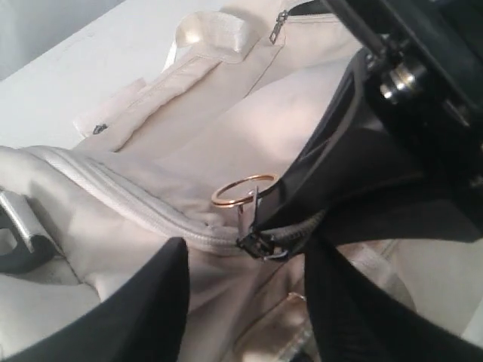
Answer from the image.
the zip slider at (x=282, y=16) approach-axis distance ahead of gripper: 34 cm
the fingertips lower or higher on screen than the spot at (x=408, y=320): higher
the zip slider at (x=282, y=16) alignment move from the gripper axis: 4 cm right, then 8 cm up
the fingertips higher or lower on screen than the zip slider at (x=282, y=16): lower
